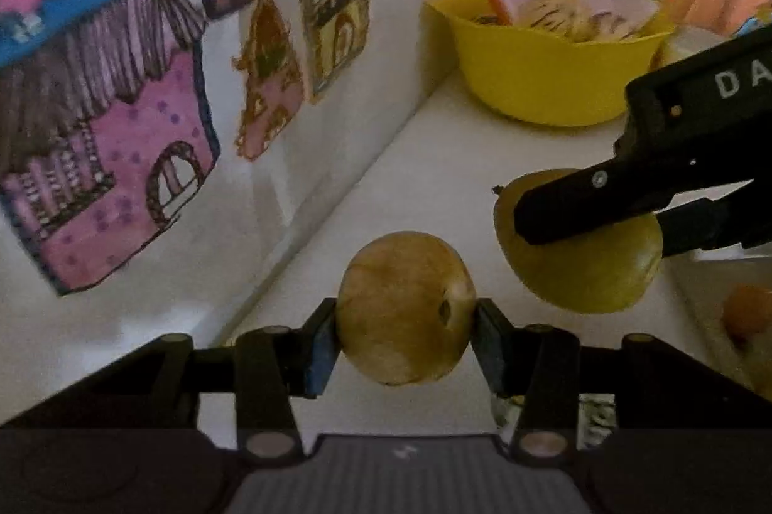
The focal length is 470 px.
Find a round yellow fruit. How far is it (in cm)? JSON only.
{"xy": [407, 294], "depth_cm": 12.8}
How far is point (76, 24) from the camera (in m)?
0.086
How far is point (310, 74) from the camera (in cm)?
20.0
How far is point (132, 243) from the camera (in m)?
0.123
